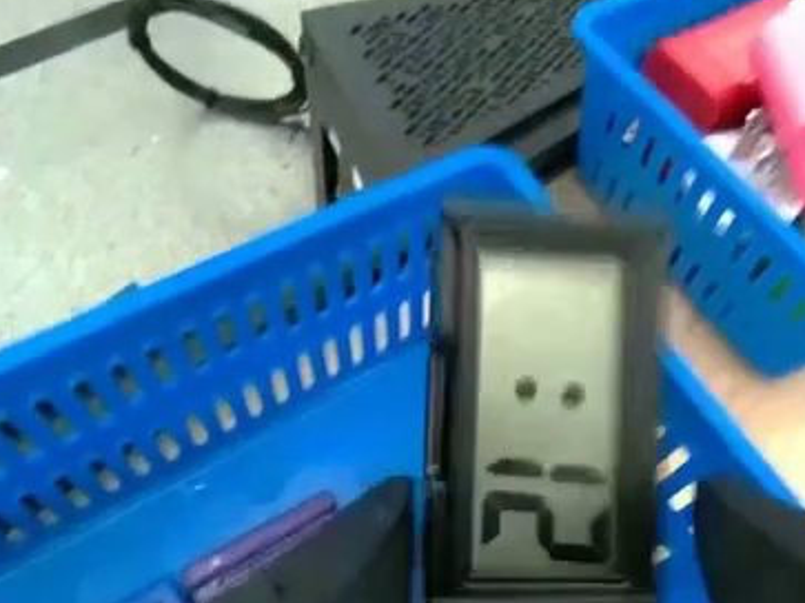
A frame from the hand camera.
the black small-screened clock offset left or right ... Left 0.3 cm
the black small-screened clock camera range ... 9.7 cm
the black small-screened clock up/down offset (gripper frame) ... Up 1.4 cm
